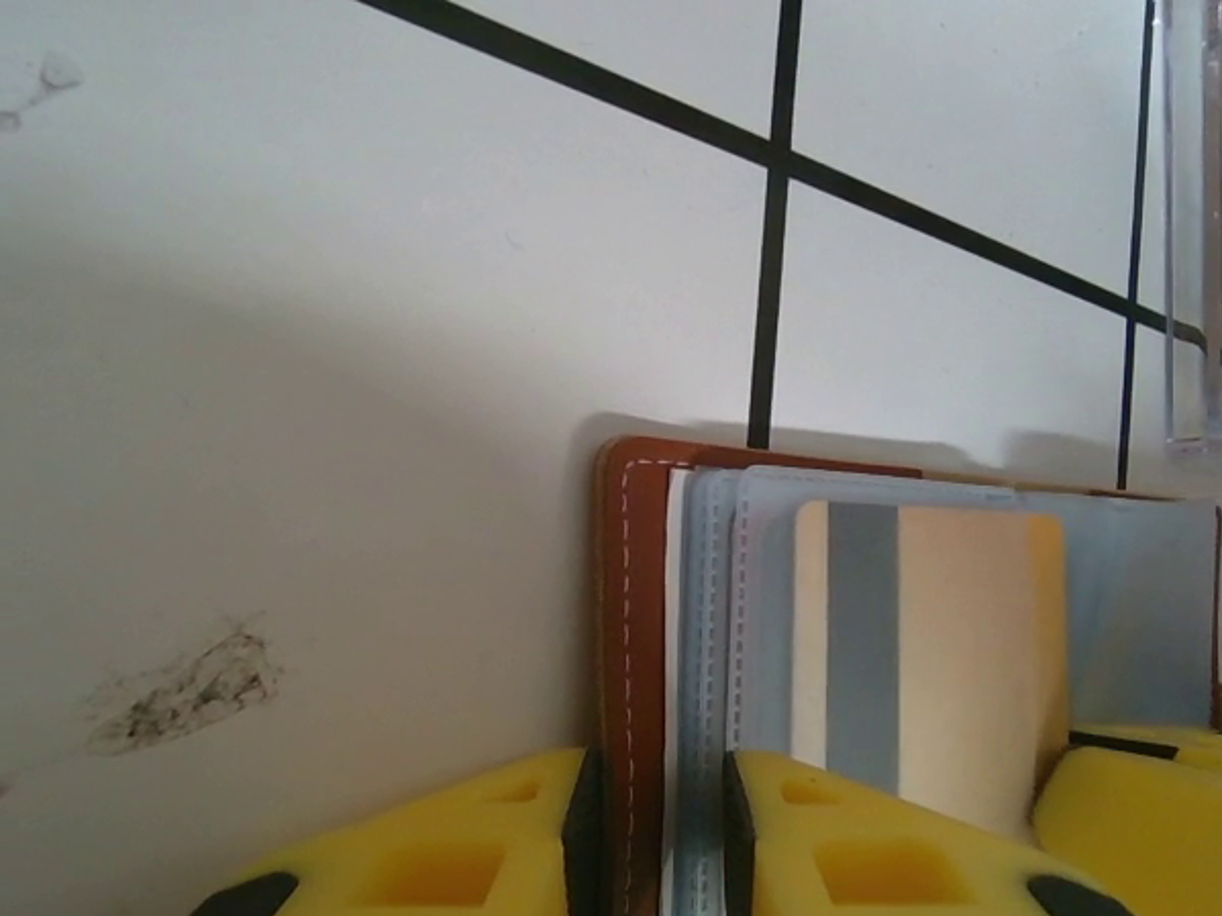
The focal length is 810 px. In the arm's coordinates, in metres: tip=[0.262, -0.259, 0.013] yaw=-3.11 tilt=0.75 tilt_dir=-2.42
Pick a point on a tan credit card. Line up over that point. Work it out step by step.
Tan credit card: at (929, 653)
Where the gripper would land: (661, 788)
Gap right in the picture ≈ 0.039 m
Gap up in the picture ≈ 0.012 m
Picture right, in the arm's axes = (cos(yaw), sin(yaw)) = (cos(-3.11), sin(-3.11)) = (-1.000, -0.032)
Picture up, in the arm's axes = (-sin(yaw), cos(yaw)) = (0.032, -1.000)
Move = gap right × picture right + gap up × picture up = 0.039 × (-1.000, -0.032) + 0.012 × (0.032, -1.000) = (-0.039, -0.013) m
Goal = tip + move = (0.262, -0.259) + (-0.039, -0.013) = (0.223, -0.272) m
Distance to move = √((-0.039)² + (-0.013)²) = 0.041 m
Already lined up (within 0.02 m)? 0.041 ≥ 0.02, so no
